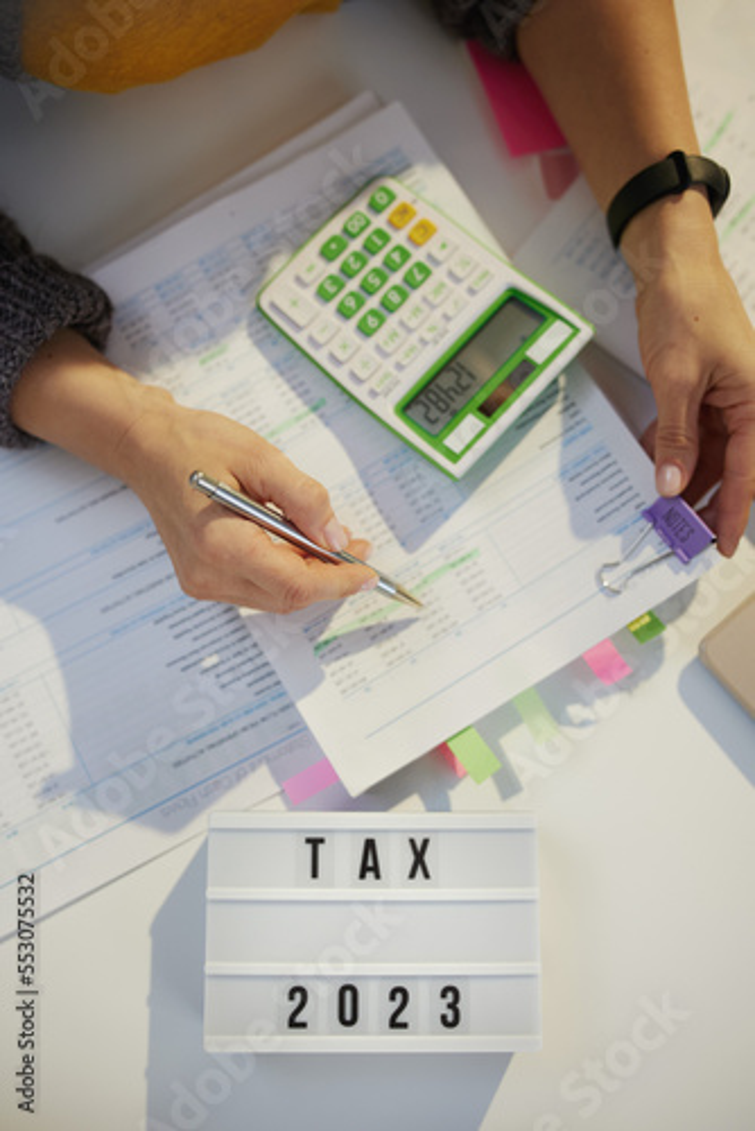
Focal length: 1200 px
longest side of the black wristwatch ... 0.063 m
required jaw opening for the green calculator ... 0.103 m
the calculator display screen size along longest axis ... 0.083 m
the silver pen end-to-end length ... 0.125 m
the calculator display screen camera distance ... 0.613 m
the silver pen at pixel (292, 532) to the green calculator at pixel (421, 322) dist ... 0.133 m
